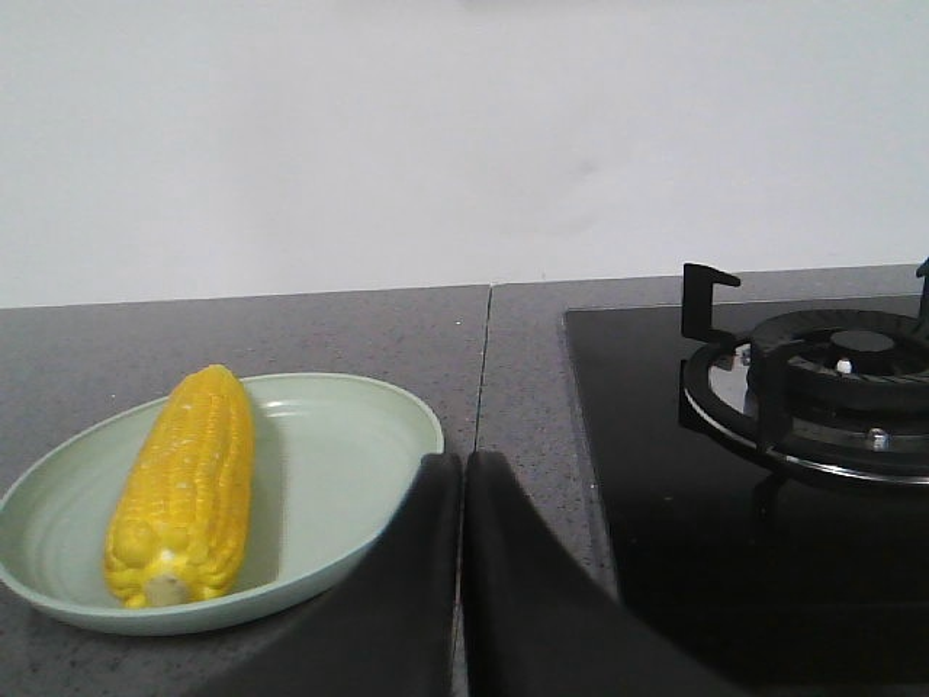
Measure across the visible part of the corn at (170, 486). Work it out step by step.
Actual span ≈ 4.8 cm
Edge pixels: (126, 481), (250, 495)
Span in pixels = √((250 - 126)² + (495 - 481)²) = 125 px
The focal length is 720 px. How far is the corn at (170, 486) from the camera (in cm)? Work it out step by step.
Depth = focal length · actual span / span in pixels = 720 · 4.8 / 125 = 27.6 cm
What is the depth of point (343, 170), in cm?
63.9
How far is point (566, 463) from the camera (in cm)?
36.1
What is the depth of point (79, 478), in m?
0.352
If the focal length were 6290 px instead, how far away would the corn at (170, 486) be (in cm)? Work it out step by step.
Depth = focal length · actual span / span in pixels = 6290 · 4.8 / 125 = 241.5 cm
